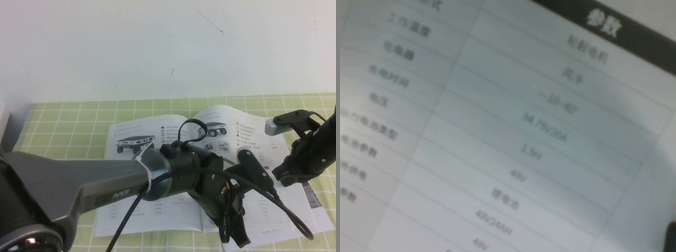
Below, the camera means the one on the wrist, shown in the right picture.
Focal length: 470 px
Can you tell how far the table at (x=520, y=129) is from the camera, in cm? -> ~13.5 cm
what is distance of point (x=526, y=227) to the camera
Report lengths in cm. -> ~13.9 cm
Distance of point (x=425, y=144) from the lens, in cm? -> ~14.1 cm
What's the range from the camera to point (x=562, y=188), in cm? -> ~13.5 cm
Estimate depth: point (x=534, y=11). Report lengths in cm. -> ~12.9 cm
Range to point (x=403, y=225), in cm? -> ~14.7 cm
